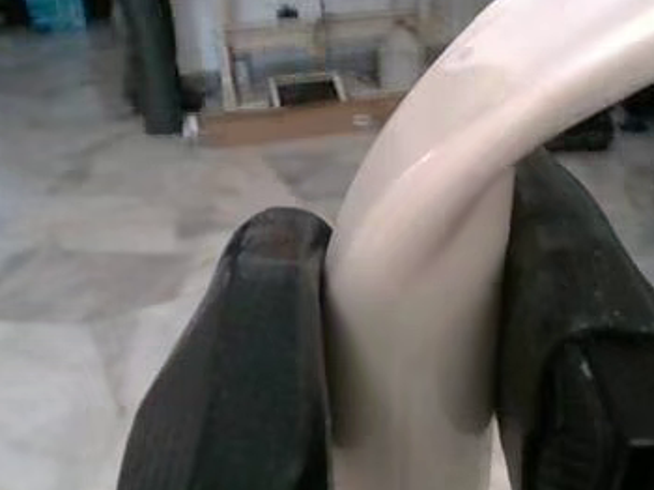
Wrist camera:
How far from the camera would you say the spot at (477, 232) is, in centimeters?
7 centimeters.

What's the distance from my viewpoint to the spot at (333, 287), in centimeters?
8 centimeters.

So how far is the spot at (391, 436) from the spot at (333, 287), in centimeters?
2 centimeters.

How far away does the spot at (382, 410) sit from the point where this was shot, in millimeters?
81 millimeters.

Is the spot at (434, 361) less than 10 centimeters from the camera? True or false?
True.

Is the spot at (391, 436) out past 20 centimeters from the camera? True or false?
False.

